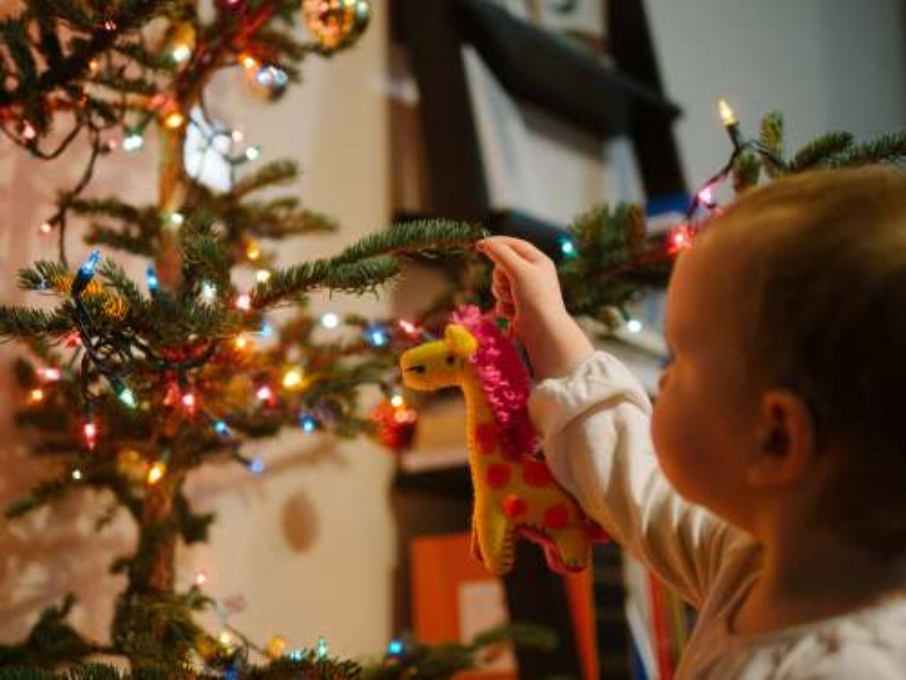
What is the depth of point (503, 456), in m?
0.676
